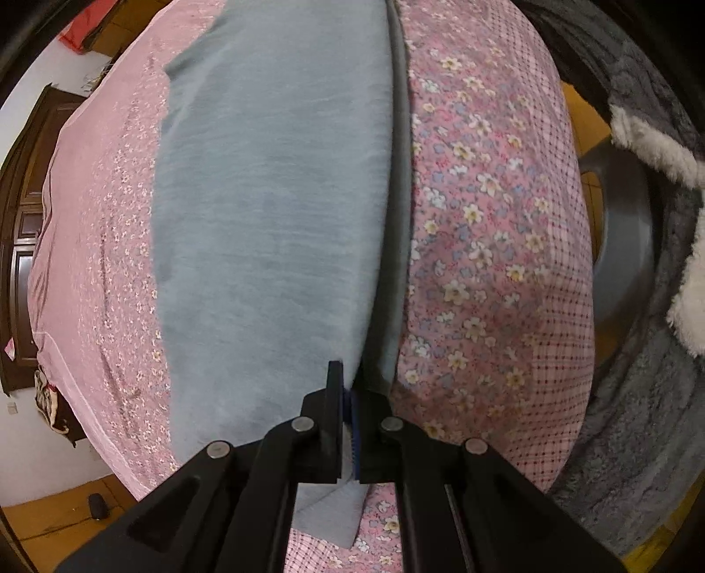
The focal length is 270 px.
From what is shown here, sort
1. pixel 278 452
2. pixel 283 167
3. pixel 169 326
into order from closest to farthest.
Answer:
pixel 278 452, pixel 283 167, pixel 169 326

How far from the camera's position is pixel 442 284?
106 mm

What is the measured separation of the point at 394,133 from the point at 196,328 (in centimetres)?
15.1

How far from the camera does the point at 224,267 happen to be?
0.138 meters

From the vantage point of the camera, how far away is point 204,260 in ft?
0.472

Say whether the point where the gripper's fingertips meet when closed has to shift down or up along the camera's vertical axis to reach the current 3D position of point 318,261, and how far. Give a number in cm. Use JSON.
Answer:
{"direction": "up", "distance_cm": 5.2}

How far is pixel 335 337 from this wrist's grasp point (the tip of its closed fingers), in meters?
0.023

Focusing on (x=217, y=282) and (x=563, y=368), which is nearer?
(x=563, y=368)

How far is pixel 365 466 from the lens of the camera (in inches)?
2.50

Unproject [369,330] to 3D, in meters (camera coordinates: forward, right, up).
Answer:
(0.115, 0.012, -0.013)

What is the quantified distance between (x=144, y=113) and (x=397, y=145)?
0.309 m

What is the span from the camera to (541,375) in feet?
0.306

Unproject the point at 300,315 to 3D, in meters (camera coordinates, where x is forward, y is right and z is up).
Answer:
(0.124, -0.019, -0.007)

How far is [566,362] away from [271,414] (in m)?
0.144

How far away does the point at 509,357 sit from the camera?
0.098 m

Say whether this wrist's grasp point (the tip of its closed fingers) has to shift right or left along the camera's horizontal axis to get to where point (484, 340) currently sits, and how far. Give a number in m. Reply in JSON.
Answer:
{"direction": "right", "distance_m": 0.060}

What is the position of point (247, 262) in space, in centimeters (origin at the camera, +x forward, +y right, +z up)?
(13.2, -4.7, 2.0)

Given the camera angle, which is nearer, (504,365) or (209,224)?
(504,365)

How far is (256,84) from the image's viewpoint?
130mm

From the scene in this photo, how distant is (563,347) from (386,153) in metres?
0.116

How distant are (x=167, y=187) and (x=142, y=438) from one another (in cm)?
24.7

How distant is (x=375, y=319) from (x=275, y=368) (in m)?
0.054

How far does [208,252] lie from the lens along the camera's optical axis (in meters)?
0.142

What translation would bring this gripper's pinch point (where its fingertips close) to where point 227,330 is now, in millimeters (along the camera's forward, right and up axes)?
(9, -62, 18)

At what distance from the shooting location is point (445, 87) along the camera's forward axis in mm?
97

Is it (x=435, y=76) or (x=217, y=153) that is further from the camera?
(x=217, y=153)

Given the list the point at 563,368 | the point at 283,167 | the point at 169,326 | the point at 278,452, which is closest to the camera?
the point at 278,452
